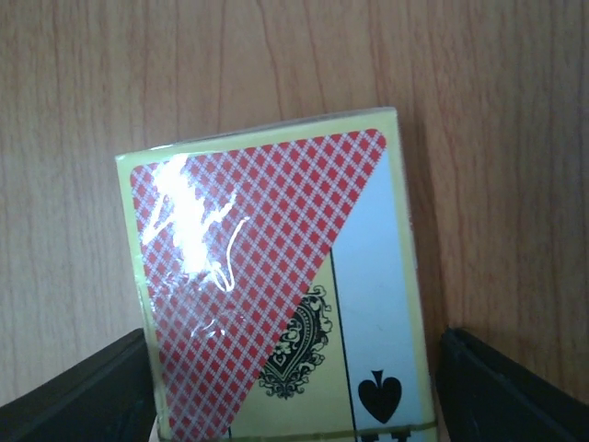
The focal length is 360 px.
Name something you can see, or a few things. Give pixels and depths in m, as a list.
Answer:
- deck (267, 276): 0.077 m

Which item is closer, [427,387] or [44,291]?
[427,387]

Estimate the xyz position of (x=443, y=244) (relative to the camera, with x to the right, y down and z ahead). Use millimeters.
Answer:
(39, 6, 96)

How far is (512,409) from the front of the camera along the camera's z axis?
61 millimetres

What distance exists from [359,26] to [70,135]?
0.286ft

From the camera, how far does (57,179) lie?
105 mm

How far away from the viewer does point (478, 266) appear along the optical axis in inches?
3.74

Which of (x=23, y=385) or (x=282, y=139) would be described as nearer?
(x=282, y=139)

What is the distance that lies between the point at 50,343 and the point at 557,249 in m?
0.146

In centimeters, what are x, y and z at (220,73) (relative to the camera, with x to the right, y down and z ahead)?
(-2.1, -4.1, 9.9)

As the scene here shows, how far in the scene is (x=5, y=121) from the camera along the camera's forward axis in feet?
0.346

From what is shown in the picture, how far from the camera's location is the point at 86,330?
10.6 centimetres

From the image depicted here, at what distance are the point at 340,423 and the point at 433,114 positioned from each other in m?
0.078

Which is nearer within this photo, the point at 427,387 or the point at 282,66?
the point at 427,387

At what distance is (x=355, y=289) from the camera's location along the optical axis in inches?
2.98

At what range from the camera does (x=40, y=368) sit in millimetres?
108

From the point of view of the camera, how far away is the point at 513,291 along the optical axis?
0.310 ft

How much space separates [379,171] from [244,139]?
0.029 m
